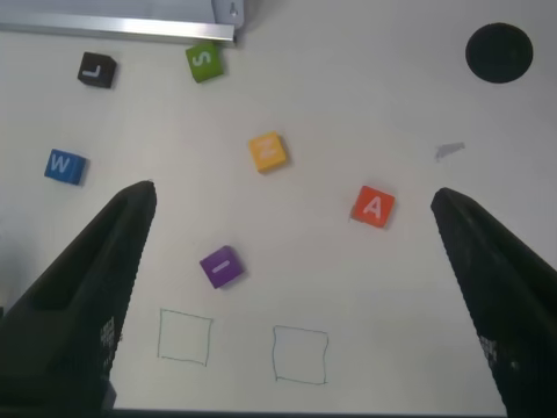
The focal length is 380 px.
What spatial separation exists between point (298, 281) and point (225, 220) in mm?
91

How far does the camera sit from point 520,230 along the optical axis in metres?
0.34

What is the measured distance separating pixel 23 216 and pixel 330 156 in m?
0.32

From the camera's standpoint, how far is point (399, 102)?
0.36 m

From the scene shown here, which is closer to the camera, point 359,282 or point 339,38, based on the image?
point 359,282

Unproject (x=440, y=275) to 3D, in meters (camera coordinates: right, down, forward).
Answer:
(0.146, 0.060, 0.344)

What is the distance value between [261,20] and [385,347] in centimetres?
33.8

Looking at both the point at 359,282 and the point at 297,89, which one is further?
the point at 297,89

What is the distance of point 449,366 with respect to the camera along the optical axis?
1.098ft

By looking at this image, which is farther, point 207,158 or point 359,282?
point 207,158

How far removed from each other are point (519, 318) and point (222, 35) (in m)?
0.36

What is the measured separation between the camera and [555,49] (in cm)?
35.8

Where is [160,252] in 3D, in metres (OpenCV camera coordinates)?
(-0.116, 0.043, 0.365)

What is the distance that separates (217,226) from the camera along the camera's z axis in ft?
1.19

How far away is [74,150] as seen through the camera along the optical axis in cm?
38.3

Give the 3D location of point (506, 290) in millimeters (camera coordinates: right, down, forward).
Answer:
(51, 18, 85)

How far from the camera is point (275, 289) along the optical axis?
0.35 meters

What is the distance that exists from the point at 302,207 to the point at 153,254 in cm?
15.2

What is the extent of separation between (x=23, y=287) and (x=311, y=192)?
0.31 metres

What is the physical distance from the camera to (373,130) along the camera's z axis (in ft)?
1.19

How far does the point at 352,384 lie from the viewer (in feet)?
1.11
